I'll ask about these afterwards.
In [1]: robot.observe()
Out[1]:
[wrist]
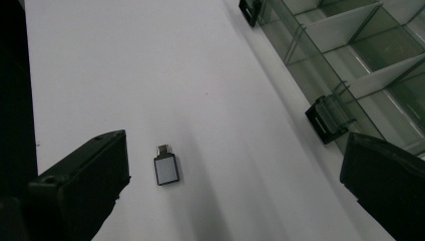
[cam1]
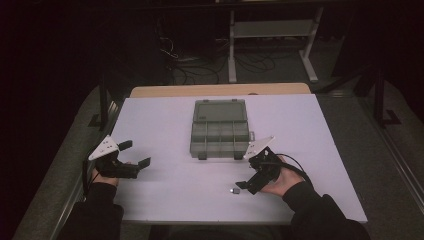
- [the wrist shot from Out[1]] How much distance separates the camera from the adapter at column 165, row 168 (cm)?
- 14.4 cm
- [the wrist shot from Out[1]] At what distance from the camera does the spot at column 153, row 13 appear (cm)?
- 21.0 cm
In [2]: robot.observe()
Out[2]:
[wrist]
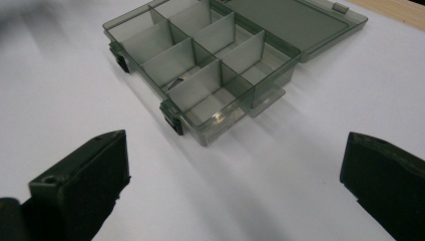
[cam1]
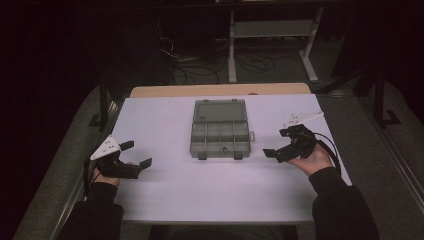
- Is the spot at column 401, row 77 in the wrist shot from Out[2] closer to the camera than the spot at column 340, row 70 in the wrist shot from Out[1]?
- No
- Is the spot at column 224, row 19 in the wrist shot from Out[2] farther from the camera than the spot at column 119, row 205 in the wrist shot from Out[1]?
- Yes
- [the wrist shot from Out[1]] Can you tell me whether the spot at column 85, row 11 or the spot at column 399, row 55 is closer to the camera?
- The spot at column 399, row 55
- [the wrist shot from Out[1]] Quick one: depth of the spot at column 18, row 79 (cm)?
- 18.5 cm
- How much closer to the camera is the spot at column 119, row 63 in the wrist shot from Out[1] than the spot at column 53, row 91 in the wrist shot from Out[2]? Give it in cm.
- 8.5 cm
